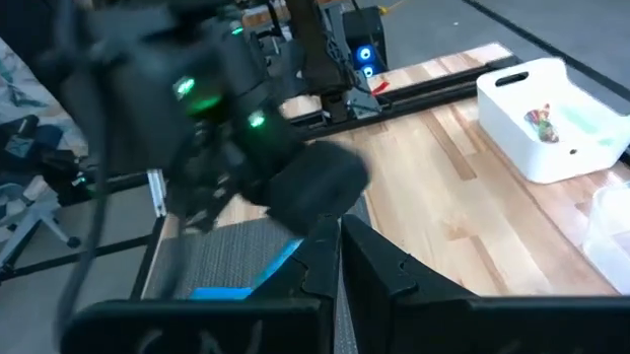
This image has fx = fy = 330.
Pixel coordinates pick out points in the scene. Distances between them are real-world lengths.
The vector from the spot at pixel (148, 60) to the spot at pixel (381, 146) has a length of 0.503 m.
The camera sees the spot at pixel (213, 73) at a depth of 0.186 m.
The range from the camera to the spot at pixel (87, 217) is 2.112 m.
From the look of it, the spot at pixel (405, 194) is 0.516 m from the camera.
